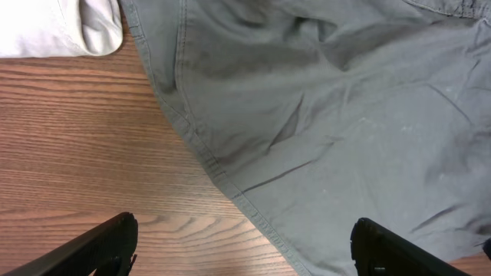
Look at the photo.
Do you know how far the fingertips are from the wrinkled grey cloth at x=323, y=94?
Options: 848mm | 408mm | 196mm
196mm
